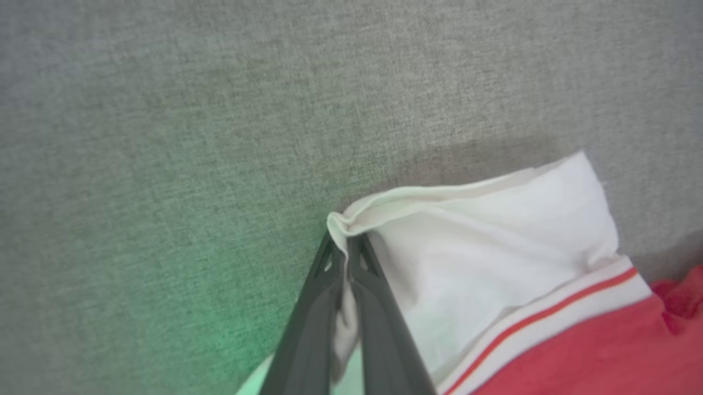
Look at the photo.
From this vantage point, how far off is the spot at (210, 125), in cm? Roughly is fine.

9 cm

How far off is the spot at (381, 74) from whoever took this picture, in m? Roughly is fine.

0.09 m

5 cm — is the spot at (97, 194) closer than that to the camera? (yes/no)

no

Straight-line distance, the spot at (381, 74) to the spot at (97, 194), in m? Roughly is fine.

0.11 m

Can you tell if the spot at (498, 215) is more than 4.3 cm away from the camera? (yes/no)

yes

